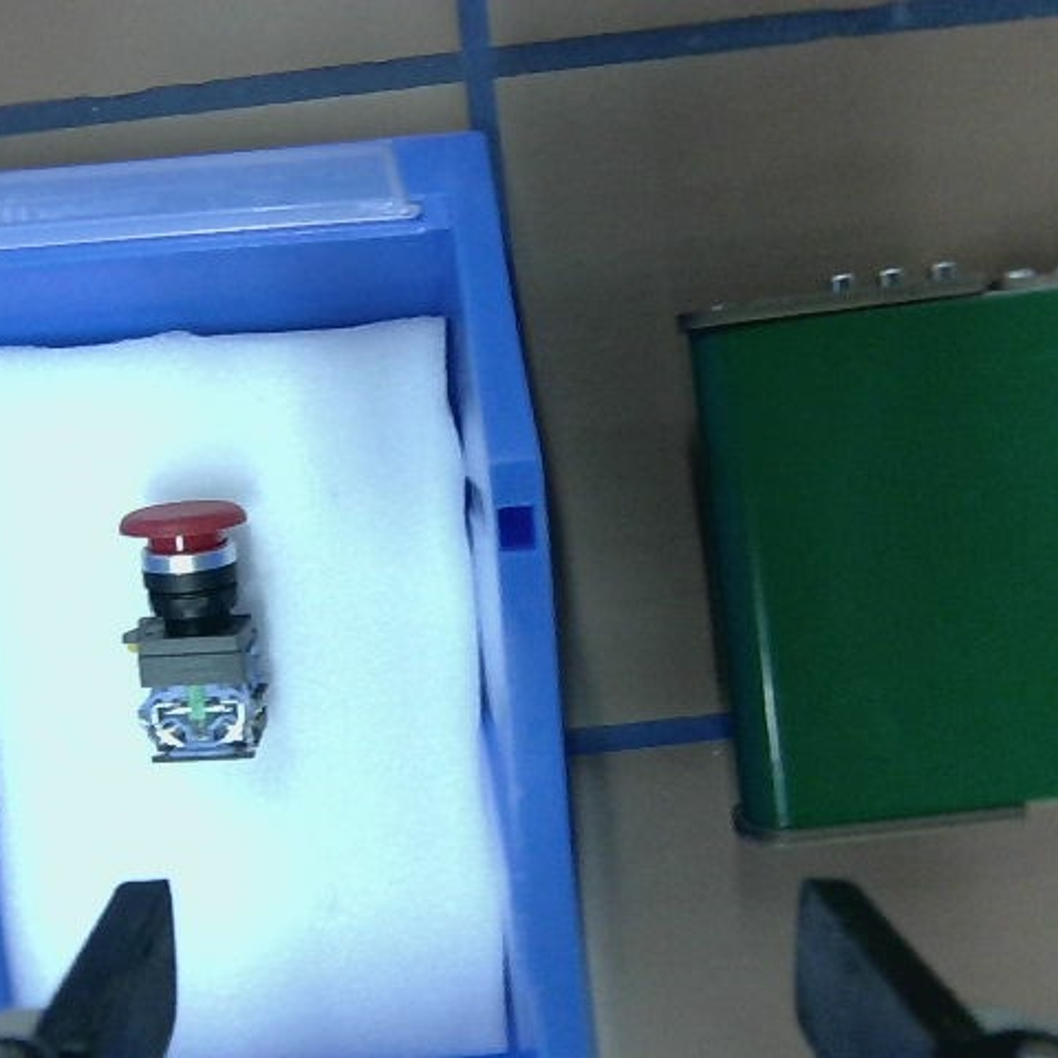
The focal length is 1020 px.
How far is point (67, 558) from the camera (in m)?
0.339
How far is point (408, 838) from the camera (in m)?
0.345
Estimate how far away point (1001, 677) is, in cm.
29.6
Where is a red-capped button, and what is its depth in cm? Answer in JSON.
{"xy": [186, 527], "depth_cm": 30.1}
